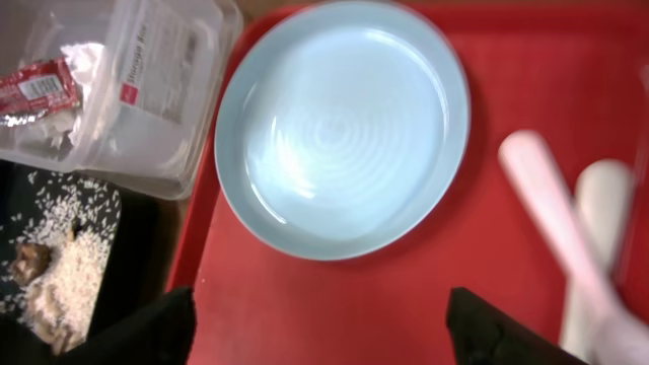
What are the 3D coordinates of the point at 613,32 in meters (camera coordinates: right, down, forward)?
(0.170, -0.087, 0.190)

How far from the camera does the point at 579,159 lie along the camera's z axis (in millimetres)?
189

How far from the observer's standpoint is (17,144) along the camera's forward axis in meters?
0.333

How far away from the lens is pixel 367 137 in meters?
0.236

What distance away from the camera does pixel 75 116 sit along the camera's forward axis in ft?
1.109

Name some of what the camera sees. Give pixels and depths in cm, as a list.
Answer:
- red packet [37, 86]: 31.8 cm

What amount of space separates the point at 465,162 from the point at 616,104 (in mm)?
86

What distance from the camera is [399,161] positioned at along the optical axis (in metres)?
0.225

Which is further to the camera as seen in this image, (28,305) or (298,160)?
(28,305)

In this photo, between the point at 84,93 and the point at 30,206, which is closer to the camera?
the point at 84,93

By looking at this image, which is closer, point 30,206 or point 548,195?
point 548,195

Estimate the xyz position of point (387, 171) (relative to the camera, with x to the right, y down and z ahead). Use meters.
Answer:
(0.046, -0.007, 0.227)

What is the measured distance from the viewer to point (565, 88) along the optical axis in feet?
0.647

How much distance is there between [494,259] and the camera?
19.7 centimetres

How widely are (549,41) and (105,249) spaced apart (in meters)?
0.399

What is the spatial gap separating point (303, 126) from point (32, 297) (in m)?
0.335

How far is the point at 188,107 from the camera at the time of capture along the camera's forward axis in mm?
270

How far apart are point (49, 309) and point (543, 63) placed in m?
0.468
